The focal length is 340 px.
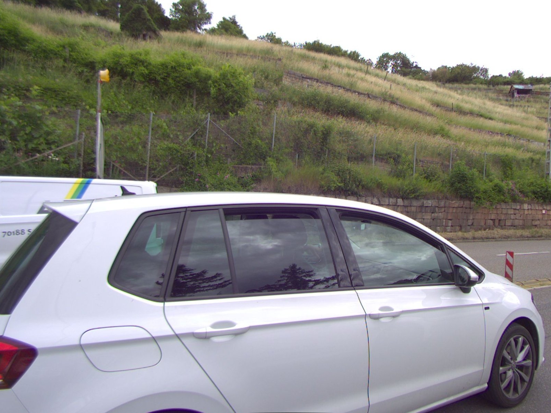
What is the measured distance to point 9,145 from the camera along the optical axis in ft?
31.2

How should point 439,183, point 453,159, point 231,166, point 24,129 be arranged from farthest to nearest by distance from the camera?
point 453,159 > point 439,183 > point 231,166 > point 24,129

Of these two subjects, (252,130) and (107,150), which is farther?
(252,130)

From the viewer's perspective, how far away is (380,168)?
50.0ft

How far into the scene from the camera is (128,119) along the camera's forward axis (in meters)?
13.2

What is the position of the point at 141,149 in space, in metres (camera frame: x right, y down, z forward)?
(-4.67, -1.93, 12.18)

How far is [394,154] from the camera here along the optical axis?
1691cm

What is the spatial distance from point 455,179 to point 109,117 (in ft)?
50.6

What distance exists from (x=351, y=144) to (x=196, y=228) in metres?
15.1

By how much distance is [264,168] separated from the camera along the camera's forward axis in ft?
41.0

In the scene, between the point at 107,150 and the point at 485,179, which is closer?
the point at 107,150

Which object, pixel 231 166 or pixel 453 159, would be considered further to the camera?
pixel 453 159

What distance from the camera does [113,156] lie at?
1092 centimetres

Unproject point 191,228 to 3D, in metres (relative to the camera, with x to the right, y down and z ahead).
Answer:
(-0.39, 0.10, 1.62)

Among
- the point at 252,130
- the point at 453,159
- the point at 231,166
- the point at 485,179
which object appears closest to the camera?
the point at 231,166

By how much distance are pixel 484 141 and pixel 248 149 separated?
22669 millimetres

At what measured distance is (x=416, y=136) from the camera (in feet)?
64.7

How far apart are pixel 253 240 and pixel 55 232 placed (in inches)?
75.3

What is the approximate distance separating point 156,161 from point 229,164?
8.00 feet

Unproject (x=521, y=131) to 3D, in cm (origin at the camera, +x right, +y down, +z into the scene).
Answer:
(2414, -703, 3211)

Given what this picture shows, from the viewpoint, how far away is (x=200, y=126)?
489 inches

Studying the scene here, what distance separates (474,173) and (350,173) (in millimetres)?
6772

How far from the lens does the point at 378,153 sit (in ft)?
54.2
